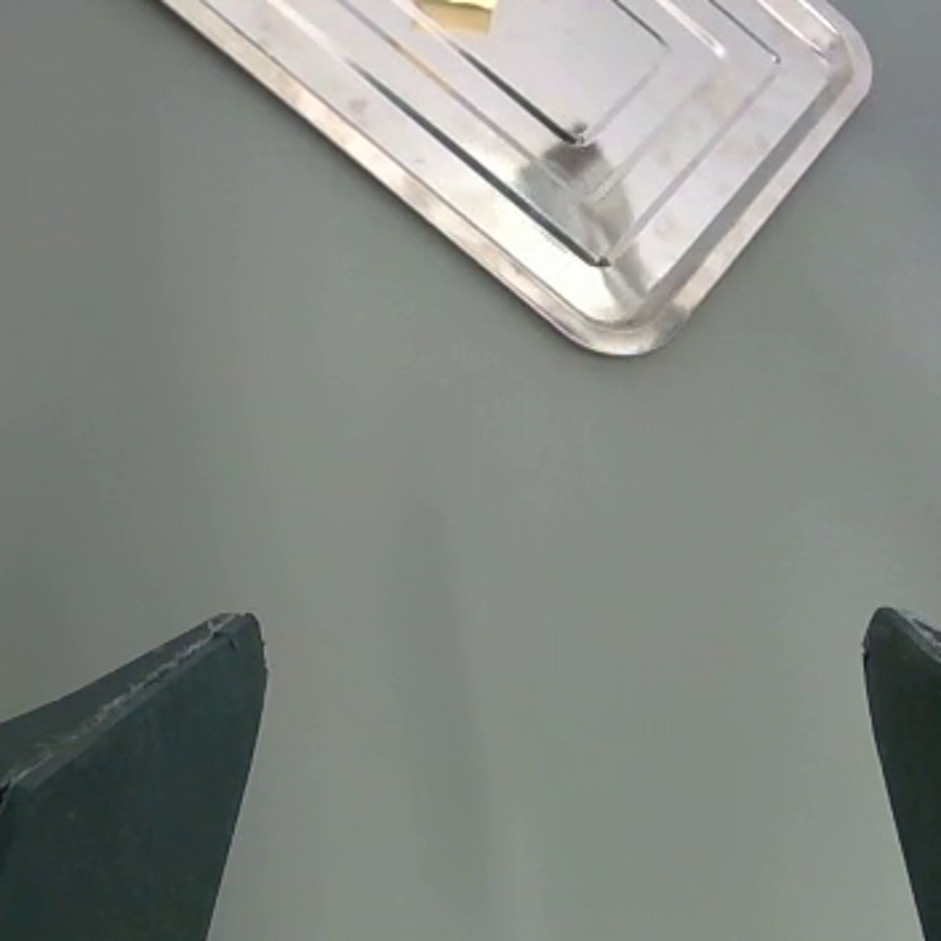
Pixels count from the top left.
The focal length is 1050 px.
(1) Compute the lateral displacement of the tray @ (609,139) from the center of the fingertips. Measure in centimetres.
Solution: Right: 2.0 cm.
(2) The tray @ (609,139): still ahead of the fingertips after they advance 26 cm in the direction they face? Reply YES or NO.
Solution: YES.
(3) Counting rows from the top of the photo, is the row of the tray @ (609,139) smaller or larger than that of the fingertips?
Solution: Smaller.
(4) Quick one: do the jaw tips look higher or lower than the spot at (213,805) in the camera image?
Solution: Higher.
